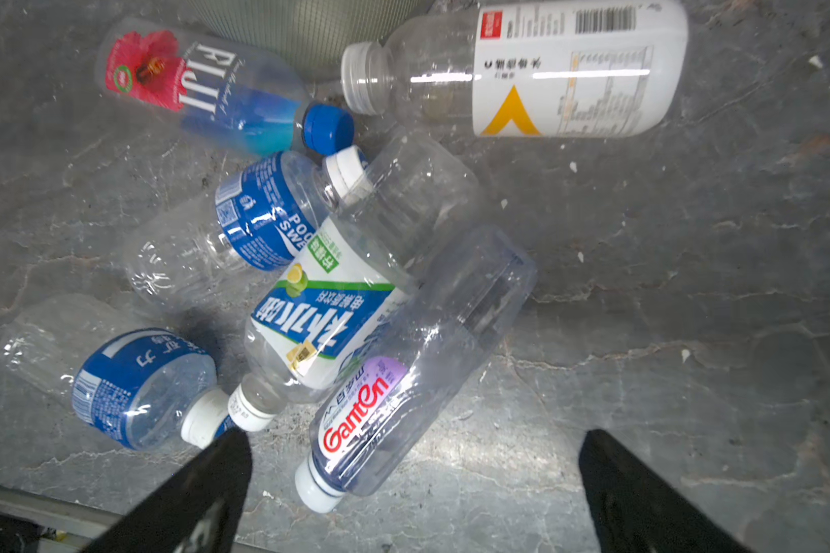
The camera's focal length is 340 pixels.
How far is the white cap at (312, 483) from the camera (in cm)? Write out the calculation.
Physical span ≈ 2.9 cm
Opposite edges: (298, 467), (333, 508)
Apparent span = √((333 − 298)² + (508 − 467)²) = 54 px
Depth = focal length × physical span / apparent span = 340 × 2.9 / 54 = 18.3 cm
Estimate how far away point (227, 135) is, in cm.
21.7
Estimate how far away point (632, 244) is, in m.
0.219
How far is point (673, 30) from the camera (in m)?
0.161
